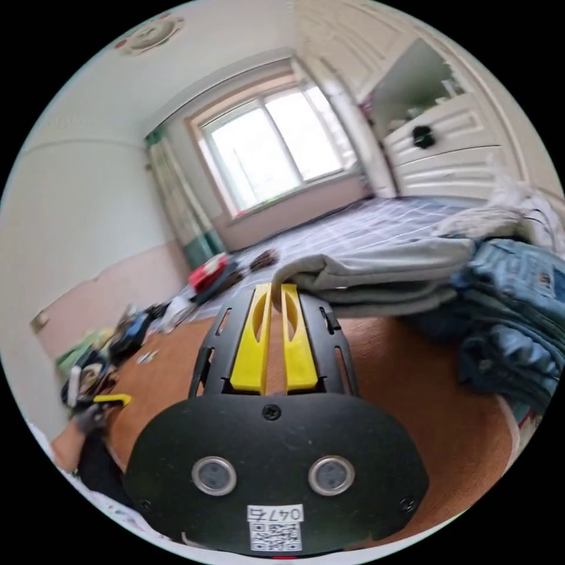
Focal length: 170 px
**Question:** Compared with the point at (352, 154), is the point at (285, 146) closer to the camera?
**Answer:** No

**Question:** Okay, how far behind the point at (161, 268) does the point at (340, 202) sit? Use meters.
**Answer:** The gap is 0.24 meters.

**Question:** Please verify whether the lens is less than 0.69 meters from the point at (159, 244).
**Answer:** No

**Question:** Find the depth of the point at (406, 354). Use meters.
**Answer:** Estimated at 0.20 meters.

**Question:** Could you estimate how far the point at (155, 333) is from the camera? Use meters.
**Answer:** The camera is 0.72 meters from the point at (155, 333).

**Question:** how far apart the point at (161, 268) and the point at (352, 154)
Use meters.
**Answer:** 2.44 meters

